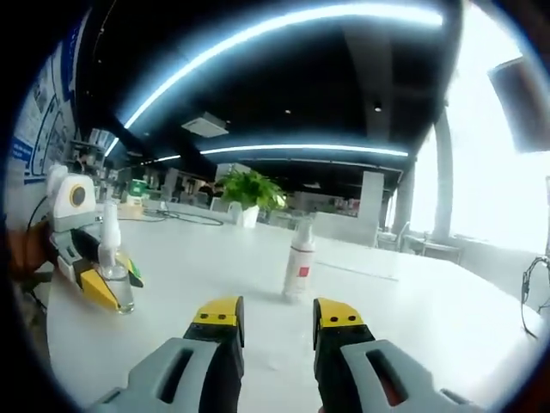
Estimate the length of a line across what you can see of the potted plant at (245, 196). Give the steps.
True size ≈ 26.4 cm
Opposite edges: (229, 208), (269, 180)
Apparent size = √((269 - 229)² + (208 - 180)²) = 49 px
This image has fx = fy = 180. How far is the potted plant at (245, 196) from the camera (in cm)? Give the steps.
Distance from the camera = focal length × true size / apparent size = 180 × 26.4 / 49 = 97.0 cm
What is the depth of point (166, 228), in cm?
54.5
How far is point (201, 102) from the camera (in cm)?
272.1
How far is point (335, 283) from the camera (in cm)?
35.3
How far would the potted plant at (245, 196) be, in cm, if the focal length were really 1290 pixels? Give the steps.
Distance from the camera = focal length × true size / apparent size = 1290 × 26.4 / 49 = 695.0 cm
